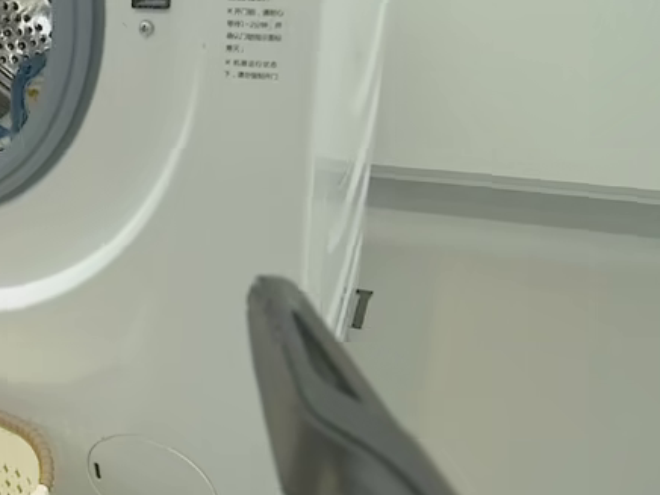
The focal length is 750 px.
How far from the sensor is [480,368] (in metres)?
0.91

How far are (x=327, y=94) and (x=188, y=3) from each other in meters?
0.09

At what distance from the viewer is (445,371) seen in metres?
0.90

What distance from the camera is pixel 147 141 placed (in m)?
0.44

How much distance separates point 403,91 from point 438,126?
0.233 ft

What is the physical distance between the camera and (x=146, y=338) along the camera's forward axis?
0.51 metres

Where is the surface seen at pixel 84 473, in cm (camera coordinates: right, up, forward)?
(-19.7, -18.7, 59.7)

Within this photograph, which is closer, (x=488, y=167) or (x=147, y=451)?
(x=147, y=451)

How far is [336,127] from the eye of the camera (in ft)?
1.55

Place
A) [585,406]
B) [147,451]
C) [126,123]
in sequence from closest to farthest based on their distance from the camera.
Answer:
[126,123], [147,451], [585,406]

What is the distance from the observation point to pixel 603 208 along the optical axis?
4.130 ft

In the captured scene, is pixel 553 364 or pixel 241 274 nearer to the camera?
pixel 241 274

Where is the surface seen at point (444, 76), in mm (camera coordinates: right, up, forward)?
(147, 231, 1077)

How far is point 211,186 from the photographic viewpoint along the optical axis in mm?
437

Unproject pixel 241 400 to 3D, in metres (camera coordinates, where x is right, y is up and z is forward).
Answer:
(-0.060, -0.104, 0.523)

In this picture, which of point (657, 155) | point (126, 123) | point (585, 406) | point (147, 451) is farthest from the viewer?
point (657, 155)

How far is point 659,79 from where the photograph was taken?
3.510 feet

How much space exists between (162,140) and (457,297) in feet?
2.13

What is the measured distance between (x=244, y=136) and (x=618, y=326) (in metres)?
0.71

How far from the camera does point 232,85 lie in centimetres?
40.1

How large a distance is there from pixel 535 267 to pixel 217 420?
0.66m

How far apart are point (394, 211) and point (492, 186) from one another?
140 millimetres
